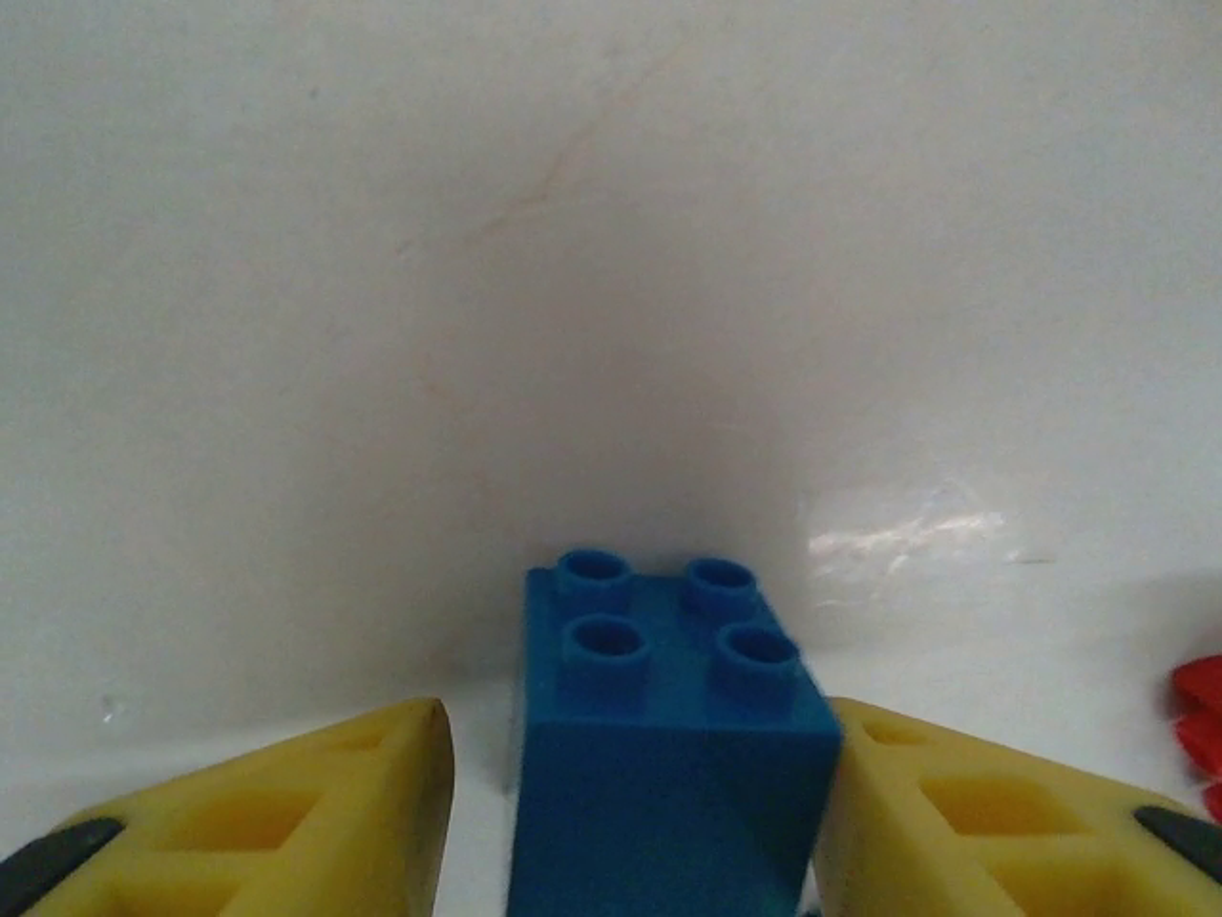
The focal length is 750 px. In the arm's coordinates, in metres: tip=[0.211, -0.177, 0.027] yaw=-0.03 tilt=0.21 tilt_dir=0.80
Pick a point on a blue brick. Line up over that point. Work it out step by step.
Blue brick: pixel (659, 660)
Where the gripper would land: (624, 736)
Error right in the picture ≈ 0.003 m
Error up in the picture ≈ 0.016 m
Picture right, in the arm's axes = (cos(yaw), sin(yaw)) = (cos(-0.03), sin(-0.03)) = (1.000, -0.030)
Picture up, in the arm's axes = (-sin(yaw), cos(yaw)) = (0.030, 1.000)
Move = error right × picture right + error up × picture up = 0.003 × (1.000, -0.030) + 0.016 × (0.030, 1.000) = (0.003, 0.016) m
Goal = tip + move = (0.211, -0.177) + (0.003, 0.016) = (0.214, -0.161) m
Length of the move = √(0.003² + 0.016²) = 0.016 m
Lined up already (within 0.02 m)? 0.016 < 0.02, so yes
